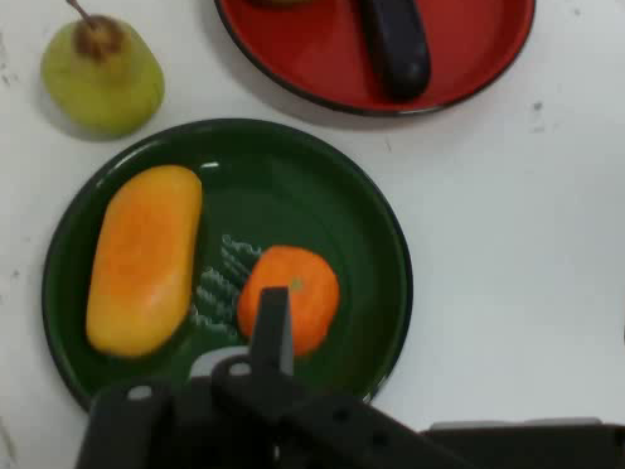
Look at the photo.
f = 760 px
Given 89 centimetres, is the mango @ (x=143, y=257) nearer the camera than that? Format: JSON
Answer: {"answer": true}
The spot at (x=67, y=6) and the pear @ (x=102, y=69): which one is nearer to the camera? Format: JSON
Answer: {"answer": "pear @ (x=102, y=69)"}
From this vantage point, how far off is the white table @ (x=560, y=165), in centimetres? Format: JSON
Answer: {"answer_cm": 56.0}
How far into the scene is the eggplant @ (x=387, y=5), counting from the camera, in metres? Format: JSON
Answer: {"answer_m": 0.538}
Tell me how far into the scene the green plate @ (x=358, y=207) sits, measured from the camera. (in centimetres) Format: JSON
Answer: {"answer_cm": 50.0}
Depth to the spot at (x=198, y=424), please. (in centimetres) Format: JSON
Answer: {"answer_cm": 13.1}
